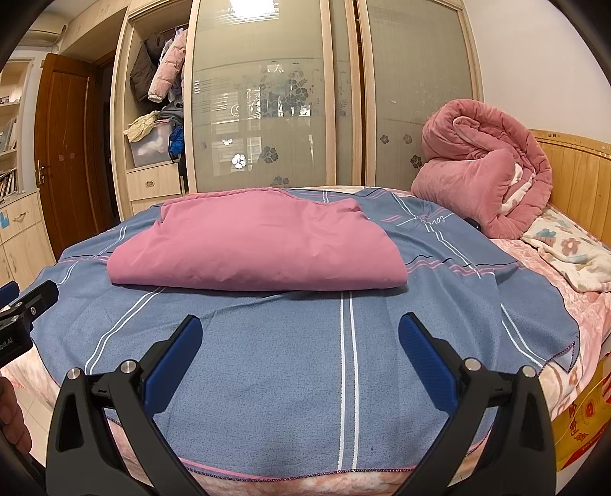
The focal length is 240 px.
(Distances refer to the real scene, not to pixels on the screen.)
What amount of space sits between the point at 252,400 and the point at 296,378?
0.05 metres

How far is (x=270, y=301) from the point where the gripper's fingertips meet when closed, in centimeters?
20.3

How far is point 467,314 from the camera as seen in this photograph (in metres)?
0.26

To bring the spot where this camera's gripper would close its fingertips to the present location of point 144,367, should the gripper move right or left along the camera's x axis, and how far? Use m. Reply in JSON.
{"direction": "left", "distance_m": 0.056}

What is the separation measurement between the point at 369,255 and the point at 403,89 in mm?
1214

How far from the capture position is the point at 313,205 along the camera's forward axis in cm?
51.7

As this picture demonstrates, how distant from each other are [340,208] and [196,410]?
45.3 centimetres

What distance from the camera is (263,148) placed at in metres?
1.15

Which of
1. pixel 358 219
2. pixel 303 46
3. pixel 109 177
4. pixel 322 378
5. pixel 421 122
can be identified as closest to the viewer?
pixel 322 378

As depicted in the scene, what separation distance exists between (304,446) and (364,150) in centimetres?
130.2

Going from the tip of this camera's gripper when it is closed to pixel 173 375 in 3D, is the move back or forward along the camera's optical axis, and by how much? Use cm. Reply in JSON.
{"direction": "back", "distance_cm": 5.7}

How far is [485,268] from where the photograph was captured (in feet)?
1.25

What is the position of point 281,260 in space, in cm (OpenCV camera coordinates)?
(-2.9, 1.5, 32.4)

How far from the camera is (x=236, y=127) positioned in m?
1.10

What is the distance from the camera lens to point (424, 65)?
0.93 m

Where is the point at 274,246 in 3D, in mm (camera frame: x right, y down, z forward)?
(-40, -4, 337)

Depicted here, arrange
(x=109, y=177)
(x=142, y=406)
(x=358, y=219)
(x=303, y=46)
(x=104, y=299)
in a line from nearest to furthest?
(x=142, y=406)
(x=104, y=299)
(x=358, y=219)
(x=303, y=46)
(x=109, y=177)

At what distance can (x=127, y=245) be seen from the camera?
362 mm

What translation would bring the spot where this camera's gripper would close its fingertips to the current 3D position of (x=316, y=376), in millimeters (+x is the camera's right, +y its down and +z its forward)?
(13, 92, 83)

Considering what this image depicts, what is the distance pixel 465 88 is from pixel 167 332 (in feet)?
5.94

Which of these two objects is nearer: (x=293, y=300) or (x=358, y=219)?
(x=293, y=300)

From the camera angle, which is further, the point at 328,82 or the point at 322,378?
the point at 328,82

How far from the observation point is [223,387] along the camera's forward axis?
0.633 feet

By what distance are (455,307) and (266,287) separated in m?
0.28

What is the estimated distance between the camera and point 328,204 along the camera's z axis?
0.54 meters

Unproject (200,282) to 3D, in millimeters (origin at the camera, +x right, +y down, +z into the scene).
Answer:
(-151, 50, 325)
